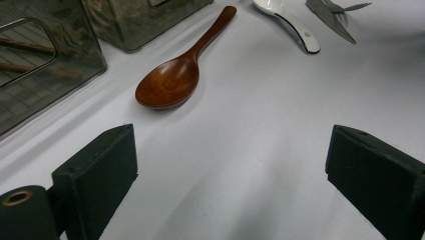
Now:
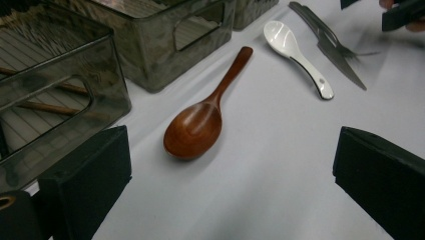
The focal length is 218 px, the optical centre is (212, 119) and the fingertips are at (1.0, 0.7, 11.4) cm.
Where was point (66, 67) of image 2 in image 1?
[19, 10]
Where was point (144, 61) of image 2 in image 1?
[116, 15]
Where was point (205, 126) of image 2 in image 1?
[181, 80]
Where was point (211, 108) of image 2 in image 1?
[189, 63]
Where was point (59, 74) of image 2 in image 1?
[11, 15]
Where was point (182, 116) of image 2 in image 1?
[158, 71]
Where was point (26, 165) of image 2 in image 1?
out of view
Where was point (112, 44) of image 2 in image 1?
out of view
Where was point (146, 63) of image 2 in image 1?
[119, 18]
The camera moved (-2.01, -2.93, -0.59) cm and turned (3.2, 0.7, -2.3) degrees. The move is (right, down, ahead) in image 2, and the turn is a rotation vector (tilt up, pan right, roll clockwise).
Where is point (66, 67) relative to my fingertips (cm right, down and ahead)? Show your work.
Same point in image 1: (19, 10)
Lens distortion: small
Without the rotation = (19, 10) rotated by (-3.2, -0.7, 2.3) degrees = (24, 16)
Shift in y = 16 - 67 = -51 px
Pixels from centre = 16 - 119 = -103 px
Depth = (focal length * move down - pixels from centre * move ahead) / shift = (218 * (-2.93) - (-103) * (-0.59)) / (-51) = (-638.74 - 60.77) / (-51) = -699.51 / (-51) = 13.7 cm
Right of the camera = (x - centre x) * depth / focal length = (66 - 212) * 13.7 / 218 = -9.2 cm
Down from the camera = (y - centre y) * depth / focal length = (67 - 119) * 13.7 / 218 = -3.3 cm
Offset = (right, down, depth) - fingertips = (-9.2, -3.3, 13.7) - (1.0, 0.7, 11.4) = (-10.2, -4.0, 2.3) cm
If I closed now, would that point be between the fingertips? no
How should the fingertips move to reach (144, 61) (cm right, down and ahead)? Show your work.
Same point in image 1: (116, 15)
Lens distortion: small
Without the rotation = (116, 15) rotated by (-3.2, -0.7, 2.3) degrees = (119, 25)
Shift in y = 25 - 61 = -36 px
Pixels from centre = 25 - 119 = -94 px
Depth = (focal length * move down - pixels from centre * move ahead) / shift = (218 * (-2.93) - (-94) * (-0.59)) / (-36) = (-638.74 - 55.46) / (-36) = -694.2 / (-36) = 19.3 cm
Right of the camera = (x - centre x) * depth / focal length = (144 - 212) * 19.3 / 218 = -6.0 cm
Down from the camera = (y - centre y) * depth / focal length = (61 - 119) * 19.3 / 218 = -5.1 cm
Offset = (right, down, depth) - fingertips = (-6.0, -5.1, 19.3) - (1.0, 0.7, 11.4) = (-7.0, -5.8, 7.9) cm
If I closed now, would that point be between the fingertips? no
